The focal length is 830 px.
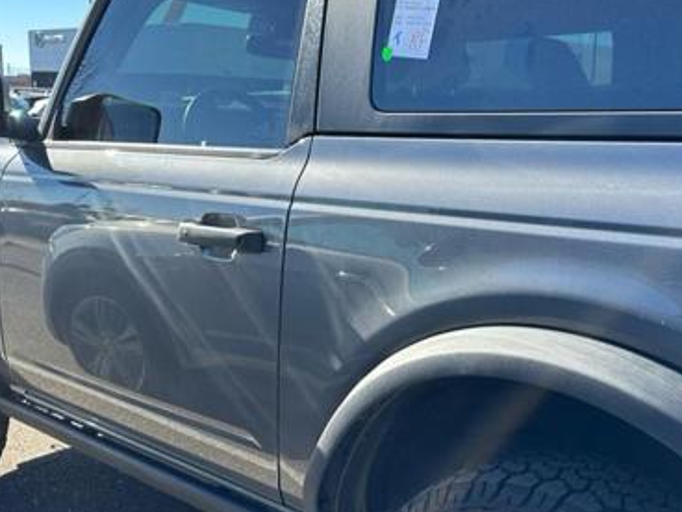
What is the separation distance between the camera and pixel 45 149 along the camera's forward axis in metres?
2.68

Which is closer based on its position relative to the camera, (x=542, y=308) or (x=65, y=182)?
(x=542, y=308)

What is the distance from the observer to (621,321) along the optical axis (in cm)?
133

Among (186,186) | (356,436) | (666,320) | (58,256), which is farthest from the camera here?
(58,256)

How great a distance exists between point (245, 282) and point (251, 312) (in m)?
0.07

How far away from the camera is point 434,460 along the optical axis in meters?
1.84

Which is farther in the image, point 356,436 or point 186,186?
point 186,186

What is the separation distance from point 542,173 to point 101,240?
133 centimetres

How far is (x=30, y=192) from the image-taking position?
263cm

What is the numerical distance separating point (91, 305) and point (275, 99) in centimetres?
82

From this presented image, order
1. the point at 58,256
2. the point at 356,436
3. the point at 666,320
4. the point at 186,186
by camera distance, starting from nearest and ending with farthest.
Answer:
the point at 666,320
the point at 356,436
the point at 186,186
the point at 58,256

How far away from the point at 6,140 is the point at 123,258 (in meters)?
0.94

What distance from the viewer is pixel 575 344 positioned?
1.39m

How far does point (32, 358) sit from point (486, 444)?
1698mm

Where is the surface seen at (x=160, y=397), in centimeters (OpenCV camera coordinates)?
(-49, 38, 228)

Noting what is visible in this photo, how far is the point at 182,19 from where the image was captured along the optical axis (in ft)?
8.35

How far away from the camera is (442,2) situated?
177cm

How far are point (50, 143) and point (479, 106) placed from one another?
1.57m

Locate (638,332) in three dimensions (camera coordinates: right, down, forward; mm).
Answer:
(488, 126, 1318)

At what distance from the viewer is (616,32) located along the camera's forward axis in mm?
1511

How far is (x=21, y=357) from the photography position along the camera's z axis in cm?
282

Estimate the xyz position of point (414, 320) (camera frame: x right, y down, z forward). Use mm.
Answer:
(146, 126, 1623)

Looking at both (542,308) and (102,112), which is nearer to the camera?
(542,308)
